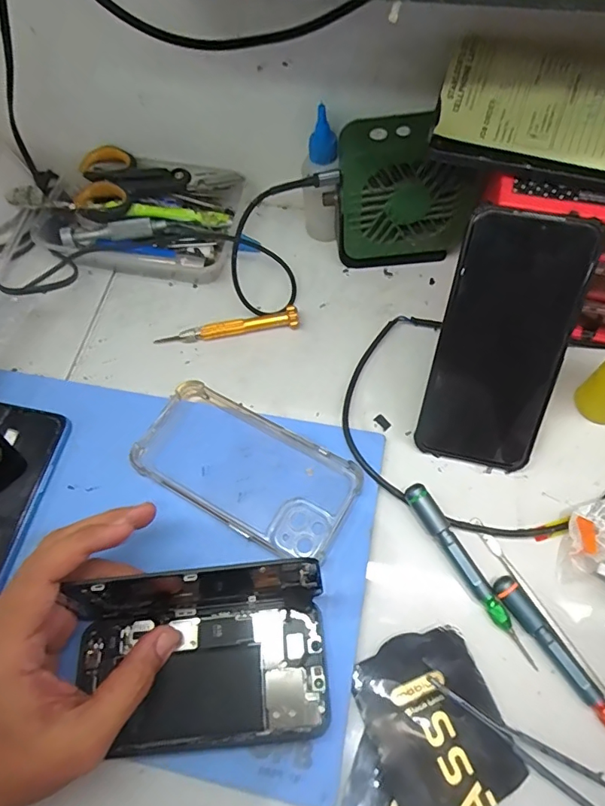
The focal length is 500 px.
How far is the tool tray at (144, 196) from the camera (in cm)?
43.3
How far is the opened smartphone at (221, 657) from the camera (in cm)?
26.8
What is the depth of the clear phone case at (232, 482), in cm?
34.3
